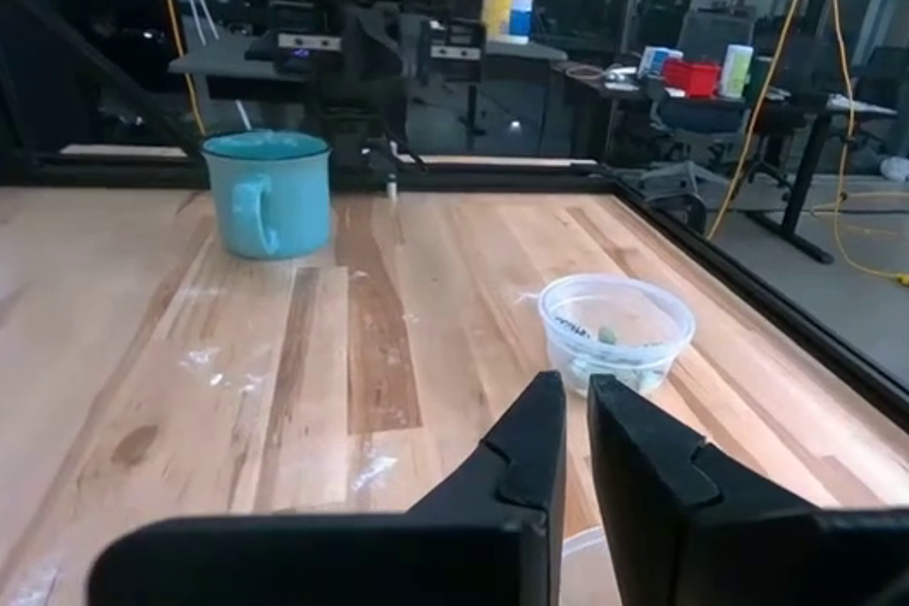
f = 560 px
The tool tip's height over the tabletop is 16.9 centimeters.
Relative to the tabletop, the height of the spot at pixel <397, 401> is 0.0 centimeters.
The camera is 23.6 centimeters above the tabletop.
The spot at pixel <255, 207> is 6.0 centimeters above the tabletop.
